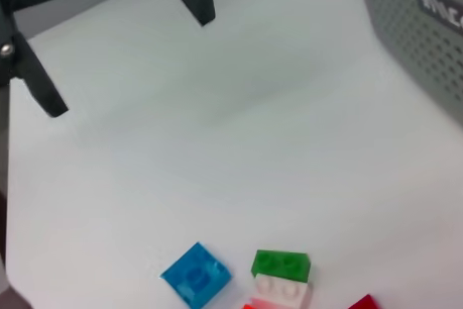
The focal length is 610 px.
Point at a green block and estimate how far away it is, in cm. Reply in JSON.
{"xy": [292, 266], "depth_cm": 34.8}
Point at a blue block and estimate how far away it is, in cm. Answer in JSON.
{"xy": [198, 276], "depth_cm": 36.8}
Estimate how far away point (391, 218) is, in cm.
35.3
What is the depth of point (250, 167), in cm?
43.2
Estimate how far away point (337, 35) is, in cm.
51.1
